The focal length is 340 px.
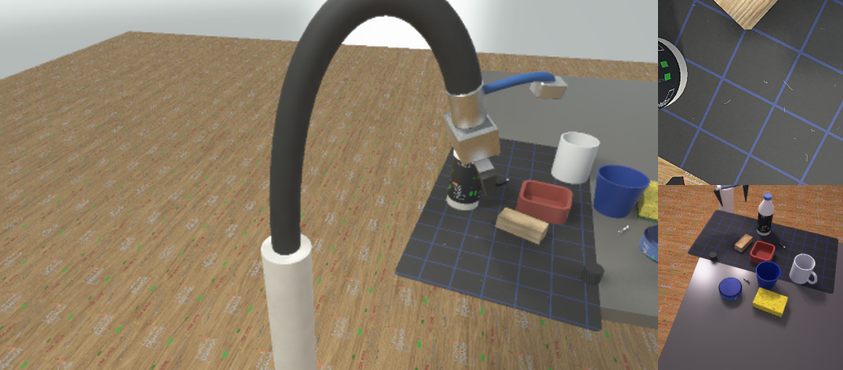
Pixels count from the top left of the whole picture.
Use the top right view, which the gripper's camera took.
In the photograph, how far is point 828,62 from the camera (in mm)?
281

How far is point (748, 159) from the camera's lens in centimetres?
31.1

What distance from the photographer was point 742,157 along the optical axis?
31.2cm

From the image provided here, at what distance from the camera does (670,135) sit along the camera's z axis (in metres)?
0.322

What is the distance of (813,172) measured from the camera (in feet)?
0.988
